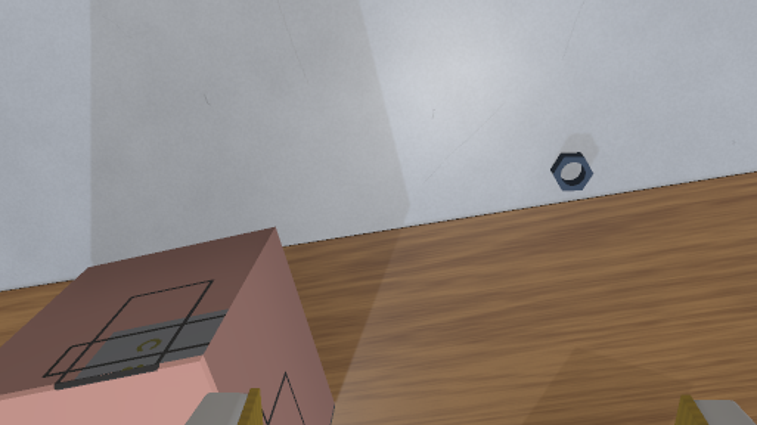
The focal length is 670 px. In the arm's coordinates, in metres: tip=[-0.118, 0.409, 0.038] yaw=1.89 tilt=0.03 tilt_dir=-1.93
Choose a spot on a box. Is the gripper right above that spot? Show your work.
Box: at (132, 393)
Going straight down, the gripper lands at: (448, 204)
Gap right in the picture ≈ -0.065 m
Gap up in the picture ≈ -0.016 m
Picture right, in the arm's axes = (cos(yaw), sin(yaw)) = (cos(1.89), sin(1.89)) = (-0.314, 0.949)
Picture up, in the arm's axes = (-sin(yaw), cos(yaw)) = (-0.949, -0.314)
Move = gap right · picture right + gap up · picture up = -0.065 · (-0.314, 0.949) + (-0.016) · (-0.949, -0.314) = (0.036, -0.057) m
Goal = tip + move = (-0.118, 0.409) + (0.036, -0.057) = (-0.082, 0.352) m
Length of the move = √(0.036² + (-0.057)²) = 0.067 m
Lined up (within 0.02 m)? 0.067 ≥ 0.02, so no
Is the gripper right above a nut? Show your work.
Nut: at (576, 182)
Going straight down, the gripper lands at: (448, 204)
Gap right in the picture ≈ 0.035 m
Gap up in the picture ≈ 0.010 m
Picture right, in the arm's axes = (cos(yaw), sin(yaw)) = (cos(1.89), sin(1.89)) = (-0.314, 0.949)
Picture up, in the arm's axes = (-sin(yaw), cos(yaw)) = (-0.949, -0.314)
Move = gap right · picture right + gap up · picture up = 0.035 · (-0.314, 0.949) + 0.010 · (-0.949, -0.314) = (-0.020, 0.030) m
Goal = tip + move = (-0.118, 0.409) + (-0.020, 0.030) = (-0.138, 0.439) m
Length of the move = √((-0.020)² + 0.030²) = 0.036 m
Lined up (within 0.02 m)? 0.036 ≥ 0.02, so no
